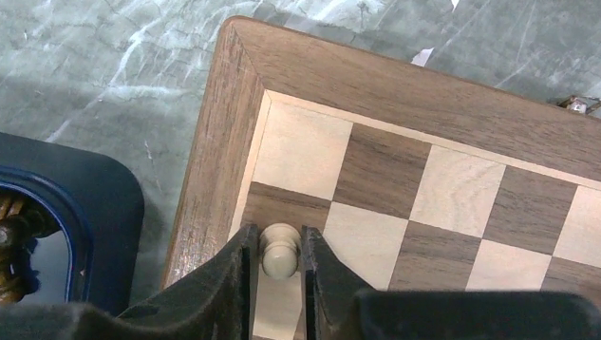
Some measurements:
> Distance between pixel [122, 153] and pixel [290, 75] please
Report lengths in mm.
80
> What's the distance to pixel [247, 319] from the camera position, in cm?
10.8
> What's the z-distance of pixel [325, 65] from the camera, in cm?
14.8
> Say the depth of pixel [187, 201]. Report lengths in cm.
15.1
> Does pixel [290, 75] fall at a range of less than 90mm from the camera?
No
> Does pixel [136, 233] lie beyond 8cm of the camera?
Yes
